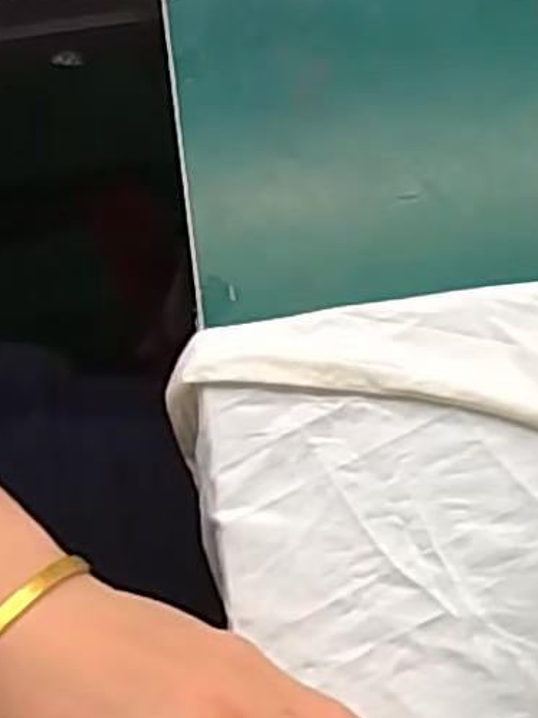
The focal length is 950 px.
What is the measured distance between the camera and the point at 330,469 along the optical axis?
13.42 inches

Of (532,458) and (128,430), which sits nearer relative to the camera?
(532,458)

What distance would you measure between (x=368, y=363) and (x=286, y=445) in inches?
1.62

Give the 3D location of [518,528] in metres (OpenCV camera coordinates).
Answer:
(0.084, 0.056, 0.334)

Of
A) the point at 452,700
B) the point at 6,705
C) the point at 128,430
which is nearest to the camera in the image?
the point at 6,705

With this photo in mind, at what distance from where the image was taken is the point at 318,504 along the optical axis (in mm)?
339

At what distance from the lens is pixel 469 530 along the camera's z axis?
13.20 inches

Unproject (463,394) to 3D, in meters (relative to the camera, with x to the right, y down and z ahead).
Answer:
(0.069, 0.012, 0.342)

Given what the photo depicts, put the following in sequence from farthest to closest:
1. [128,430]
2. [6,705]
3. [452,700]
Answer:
1. [128,430]
2. [452,700]
3. [6,705]

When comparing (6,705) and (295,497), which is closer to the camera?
(6,705)

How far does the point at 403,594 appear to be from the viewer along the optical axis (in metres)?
0.330

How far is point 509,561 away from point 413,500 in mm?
37

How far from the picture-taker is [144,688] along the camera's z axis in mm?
264

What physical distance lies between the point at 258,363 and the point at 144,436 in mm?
160

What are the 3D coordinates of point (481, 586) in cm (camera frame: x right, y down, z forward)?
(7.0, 7.4, 32.9)

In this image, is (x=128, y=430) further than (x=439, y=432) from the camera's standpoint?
Yes

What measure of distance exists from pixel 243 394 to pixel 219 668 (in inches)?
4.03

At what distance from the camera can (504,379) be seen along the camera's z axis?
0.342 metres

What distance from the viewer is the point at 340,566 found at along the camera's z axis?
0.333m

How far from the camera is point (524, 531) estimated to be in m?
0.333

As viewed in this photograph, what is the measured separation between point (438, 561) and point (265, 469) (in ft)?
0.215

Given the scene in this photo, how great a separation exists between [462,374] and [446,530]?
54 millimetres

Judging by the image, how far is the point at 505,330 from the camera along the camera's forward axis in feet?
1.142
